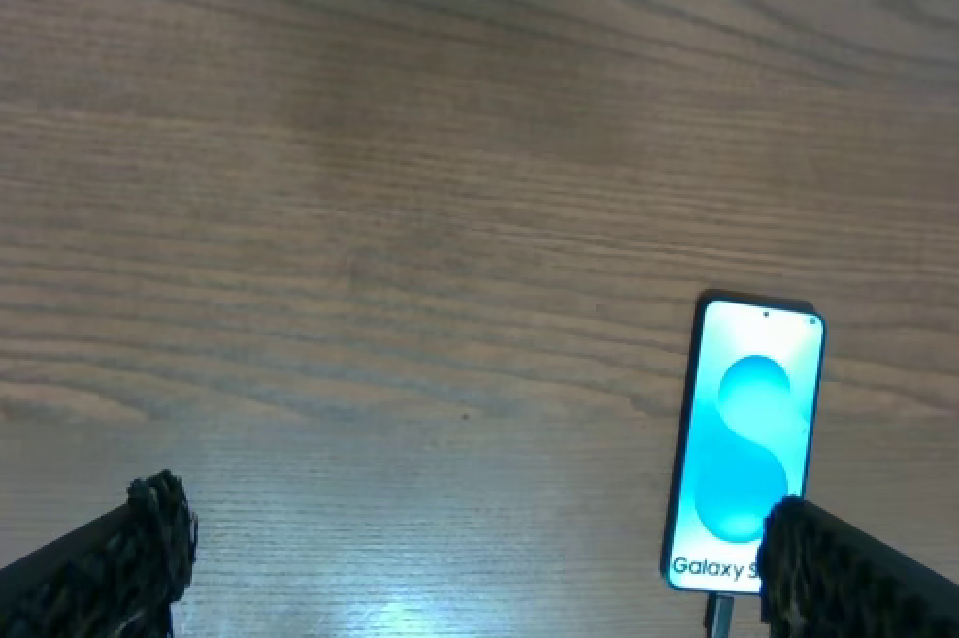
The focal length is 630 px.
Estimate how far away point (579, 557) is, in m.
0.333
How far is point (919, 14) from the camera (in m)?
0.373
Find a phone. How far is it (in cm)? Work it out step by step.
Position in the image: (758, 334)
Edge pixels: (724, 592), (763, 300)
Apparent size = sqrt((763 - 724)^2 + (592 - 300)^2) = 295 px
Real size: about 16.0 cm
Depth = focal length * real size / apparent size = 630 * 16.0 / 295 = 34.2 cm
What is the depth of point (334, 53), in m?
0.311
